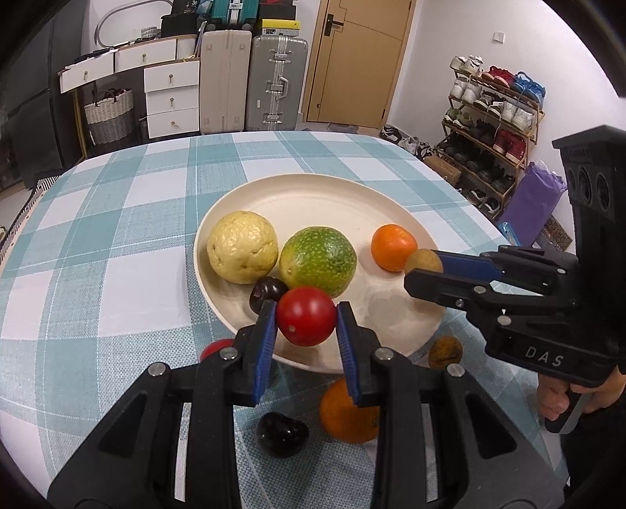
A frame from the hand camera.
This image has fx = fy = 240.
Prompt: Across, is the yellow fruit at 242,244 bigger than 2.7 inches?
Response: No

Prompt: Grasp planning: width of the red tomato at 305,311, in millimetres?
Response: 28 millimetres

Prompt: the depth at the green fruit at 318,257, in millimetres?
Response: 133 millimetres

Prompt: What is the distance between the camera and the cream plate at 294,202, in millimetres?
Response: 235 millimetres

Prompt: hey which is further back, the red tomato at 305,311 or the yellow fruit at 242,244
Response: The yellow fruit

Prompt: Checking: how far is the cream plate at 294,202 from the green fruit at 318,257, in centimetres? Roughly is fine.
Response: 11 centimetres

